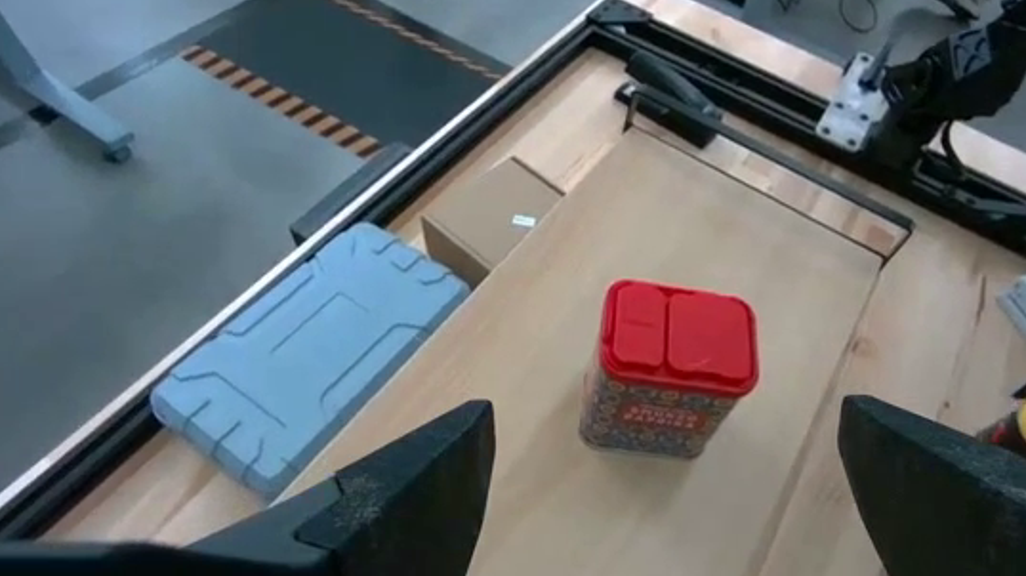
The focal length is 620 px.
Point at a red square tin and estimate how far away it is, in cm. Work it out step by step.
Position in the image: (672, 372)
Edge pixels: (595, 360), (753, 385)
Apparent size = √((753 - 595)² + (385 - 360)²) = 160 px
True size ≈ 6.5 cm
Depth = focal length × true size / apparent size = 620 × 6.5 / 160 = 25.2 cm
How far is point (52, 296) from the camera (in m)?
1.30
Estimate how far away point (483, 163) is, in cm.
60.9
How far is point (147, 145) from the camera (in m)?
1.57
